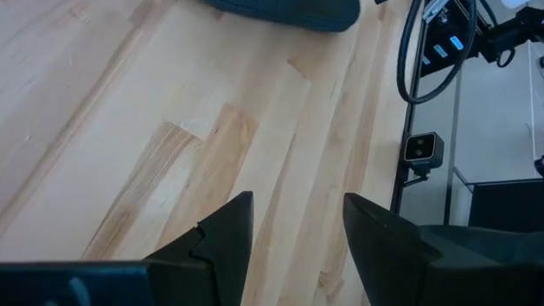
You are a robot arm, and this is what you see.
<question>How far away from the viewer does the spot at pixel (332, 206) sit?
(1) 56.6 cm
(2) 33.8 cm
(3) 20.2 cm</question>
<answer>(2)</answer>
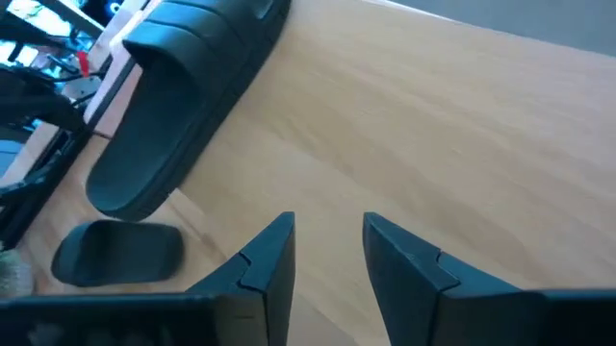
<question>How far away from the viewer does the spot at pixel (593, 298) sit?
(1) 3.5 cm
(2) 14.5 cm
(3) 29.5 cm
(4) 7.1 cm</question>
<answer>(1)</answer>
